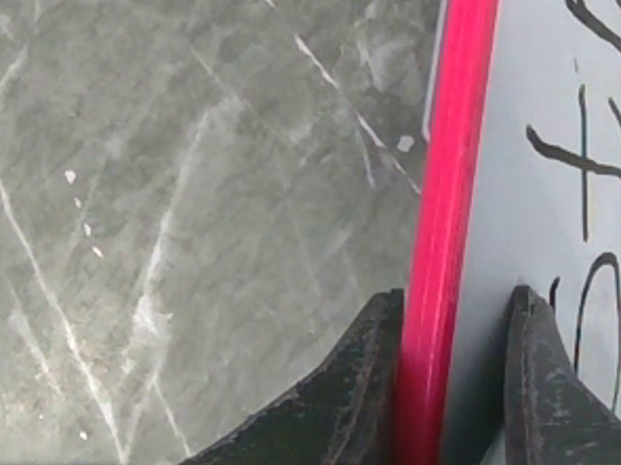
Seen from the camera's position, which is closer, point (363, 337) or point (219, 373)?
point (363, 337)

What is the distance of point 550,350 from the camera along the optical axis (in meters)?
0.11

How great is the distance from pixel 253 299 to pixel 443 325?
0.25 metres

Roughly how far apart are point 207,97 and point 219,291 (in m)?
0.07

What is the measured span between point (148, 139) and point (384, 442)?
0.28 metres

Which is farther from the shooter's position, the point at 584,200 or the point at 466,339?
the point at 584,200

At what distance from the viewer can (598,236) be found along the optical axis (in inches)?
6.88

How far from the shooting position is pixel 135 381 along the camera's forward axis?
359mm

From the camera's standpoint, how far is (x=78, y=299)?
35.8 cm

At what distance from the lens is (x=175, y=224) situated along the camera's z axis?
0.36m

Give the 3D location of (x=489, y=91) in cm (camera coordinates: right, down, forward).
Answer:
(2.5, -2.0, 12.6)

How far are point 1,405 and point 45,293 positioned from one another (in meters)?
0.04

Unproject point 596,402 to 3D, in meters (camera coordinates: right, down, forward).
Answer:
(0.031, 0.018, 0.094)

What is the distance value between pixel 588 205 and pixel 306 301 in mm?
208

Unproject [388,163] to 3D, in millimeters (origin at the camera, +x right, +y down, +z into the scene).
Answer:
(33, -29, 374)

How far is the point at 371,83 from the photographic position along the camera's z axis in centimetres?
37.5

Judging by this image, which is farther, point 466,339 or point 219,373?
point 219,373

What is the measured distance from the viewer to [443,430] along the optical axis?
0.378 ft

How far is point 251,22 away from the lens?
371 mm

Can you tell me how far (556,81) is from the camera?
5.92 inches

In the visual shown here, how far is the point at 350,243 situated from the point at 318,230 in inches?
0.53

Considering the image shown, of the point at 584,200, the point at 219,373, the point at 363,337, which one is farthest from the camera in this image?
the point at 219,373

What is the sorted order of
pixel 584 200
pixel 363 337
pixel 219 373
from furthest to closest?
pixel 219 373 → pixel 584 200 → pixel 363 337
